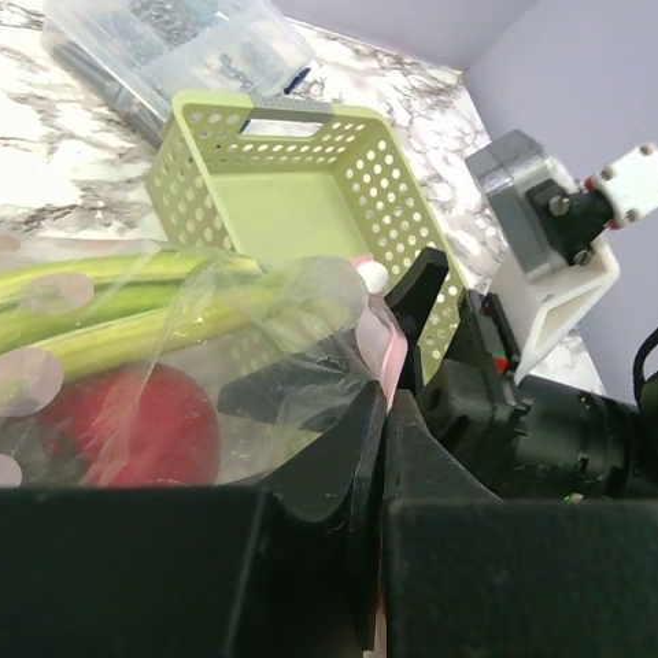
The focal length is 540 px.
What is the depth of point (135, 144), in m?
0.399
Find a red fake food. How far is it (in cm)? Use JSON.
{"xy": [140, 424], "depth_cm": 19.0}
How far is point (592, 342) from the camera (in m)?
0.790
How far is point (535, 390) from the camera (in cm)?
20.4
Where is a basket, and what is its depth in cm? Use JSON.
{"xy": [326, 184], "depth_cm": 51.9}
